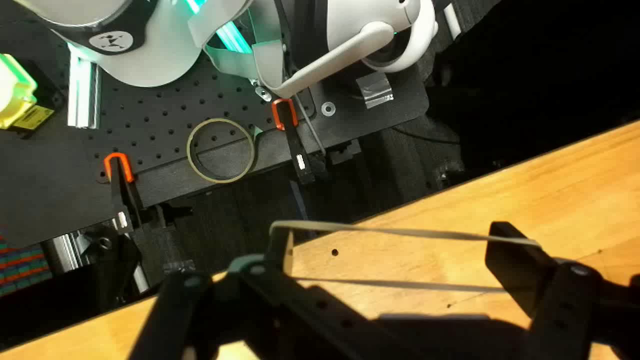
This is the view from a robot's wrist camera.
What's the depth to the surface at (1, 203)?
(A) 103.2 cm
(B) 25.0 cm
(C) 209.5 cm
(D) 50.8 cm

D

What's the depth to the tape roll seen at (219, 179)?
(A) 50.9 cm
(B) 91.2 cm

A

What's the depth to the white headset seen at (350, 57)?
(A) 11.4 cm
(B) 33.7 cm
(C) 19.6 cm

B

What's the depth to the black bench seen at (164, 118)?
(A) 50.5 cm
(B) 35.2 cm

A

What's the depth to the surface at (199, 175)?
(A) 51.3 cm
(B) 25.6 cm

A

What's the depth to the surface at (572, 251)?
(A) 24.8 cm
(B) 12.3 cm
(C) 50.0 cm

C

